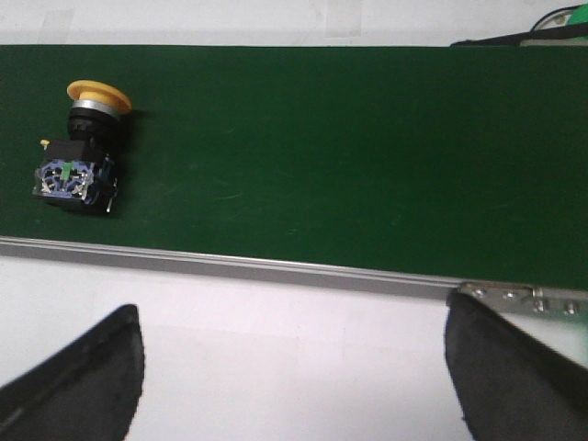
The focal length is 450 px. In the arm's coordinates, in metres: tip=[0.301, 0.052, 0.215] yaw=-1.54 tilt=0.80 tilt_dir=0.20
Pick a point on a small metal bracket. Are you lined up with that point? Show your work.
Small metal bracket: at (505, 298)
Where the gripper would land if lowered vertically: (354, 381)
Error right in the picture: about 0.088 m
Error up in the picture: about 0.035 m
Picture right, in the arm's axes = (cos(yaw), sin(yaw)) = (cos(-1.54), sin(-1.54)) = (0.031, -1.000)
Picture up, in the arm's axes = (-sin(yaw), cos(yaw)) = (1.000, 0.031)
Move = error right * picture right + error up * picture up = 0.088 * (0.031, -1.000) + 0.035 * (1.000, 0.031) = (0.038, -0.087) m
Target = tip + move = (0.301, 0.052) + (0.038, -0.087) = (0.339, -0.035) m
Length of the move = sqrt(0.038^2 + (-0.087)^2) = 0.095 m
Lined up (within 0.02 m)? 0.095 >= 0.02, so no
